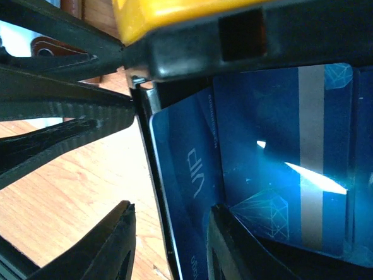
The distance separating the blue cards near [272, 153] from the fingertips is 4.9 cm.
